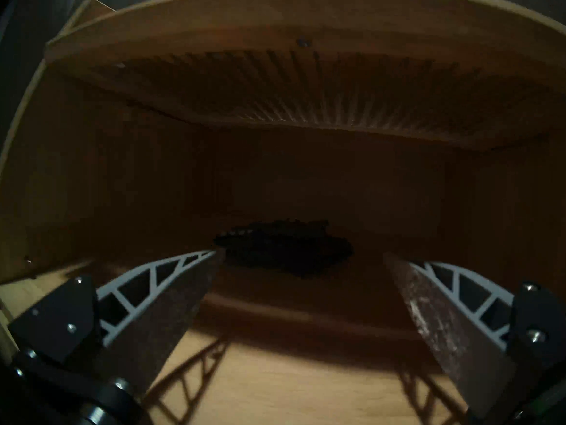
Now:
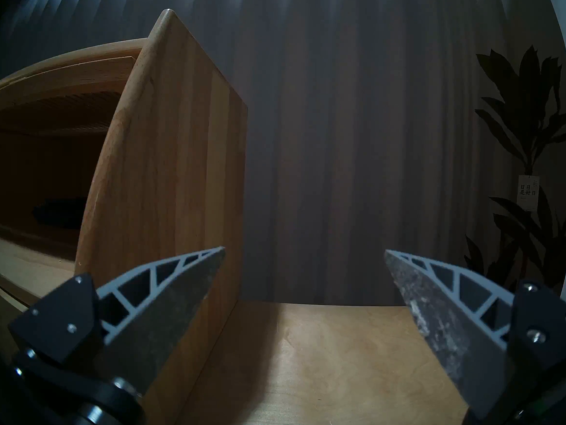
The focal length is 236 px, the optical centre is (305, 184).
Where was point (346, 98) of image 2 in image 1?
hidden
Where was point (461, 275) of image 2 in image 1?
on the gripper
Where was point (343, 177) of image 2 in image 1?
hidden
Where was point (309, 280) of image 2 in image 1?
hidden
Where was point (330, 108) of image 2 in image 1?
hidden
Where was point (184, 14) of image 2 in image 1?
out of view
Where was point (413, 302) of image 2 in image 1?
on the gripper
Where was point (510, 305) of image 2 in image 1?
on the gripper
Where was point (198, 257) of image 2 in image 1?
on the gripper
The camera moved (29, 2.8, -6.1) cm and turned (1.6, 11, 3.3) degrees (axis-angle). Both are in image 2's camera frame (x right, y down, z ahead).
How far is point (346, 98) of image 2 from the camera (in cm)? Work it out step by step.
In image 1: hidden, so can't triangulate
Depth by eye: about 98.1 cm
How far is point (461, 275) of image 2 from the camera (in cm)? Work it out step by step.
In image 1: it moves with the camera, so can't triangulate
Depth by eye: about 7.1 cm
